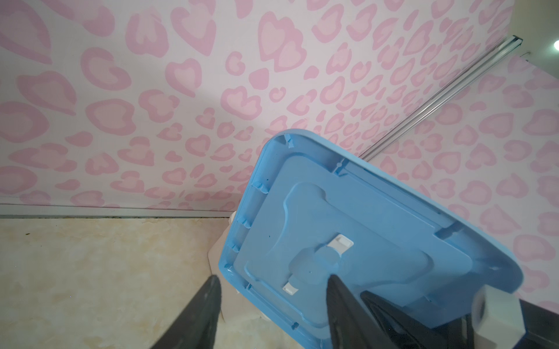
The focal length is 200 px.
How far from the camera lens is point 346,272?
0.233m

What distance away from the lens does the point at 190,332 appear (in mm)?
62

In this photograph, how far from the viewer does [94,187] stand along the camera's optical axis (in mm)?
426

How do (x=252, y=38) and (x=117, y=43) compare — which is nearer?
(x=117, y=43)

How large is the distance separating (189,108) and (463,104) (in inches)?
33.33

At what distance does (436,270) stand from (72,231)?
0.609m

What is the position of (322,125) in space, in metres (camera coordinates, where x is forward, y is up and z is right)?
(0.585, 0.136, 0.150)

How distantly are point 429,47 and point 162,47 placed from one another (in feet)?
2.080

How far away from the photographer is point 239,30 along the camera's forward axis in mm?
317

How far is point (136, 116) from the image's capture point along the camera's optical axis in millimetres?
351

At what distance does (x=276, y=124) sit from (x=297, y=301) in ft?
1.210

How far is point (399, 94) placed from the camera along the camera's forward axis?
610 mm

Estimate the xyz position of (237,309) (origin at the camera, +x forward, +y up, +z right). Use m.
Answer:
(0.388, -0.252, -0.068)

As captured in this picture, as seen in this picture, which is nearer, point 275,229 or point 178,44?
point 275,229

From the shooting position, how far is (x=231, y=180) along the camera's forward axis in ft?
1.992

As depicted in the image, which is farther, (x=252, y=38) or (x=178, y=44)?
(x=252, y=38)

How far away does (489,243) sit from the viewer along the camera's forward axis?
15.8 centimetres

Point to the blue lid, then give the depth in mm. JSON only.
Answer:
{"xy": [378, 226], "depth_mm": 192}
